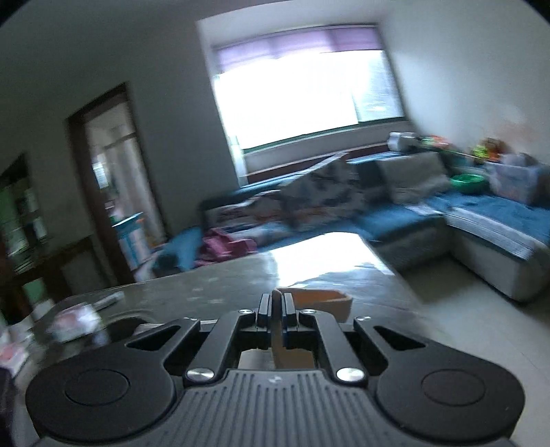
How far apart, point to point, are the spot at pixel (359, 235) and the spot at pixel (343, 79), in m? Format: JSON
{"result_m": 2.063}
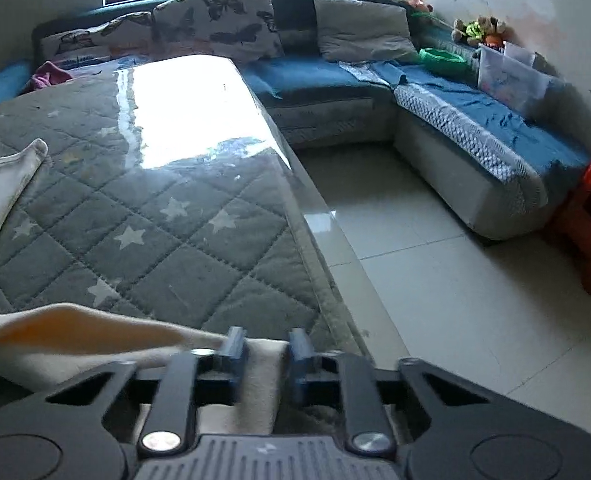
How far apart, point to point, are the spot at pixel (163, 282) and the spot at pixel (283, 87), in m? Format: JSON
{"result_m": 1.308}
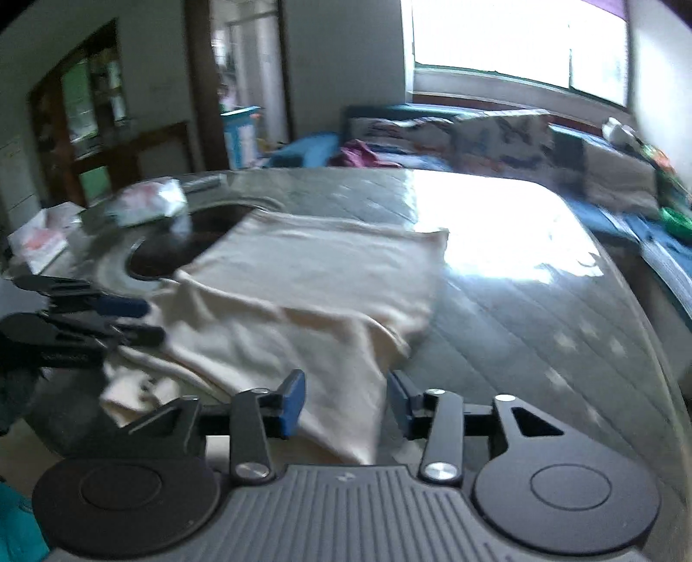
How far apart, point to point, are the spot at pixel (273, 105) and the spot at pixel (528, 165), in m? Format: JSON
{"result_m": 3.504}
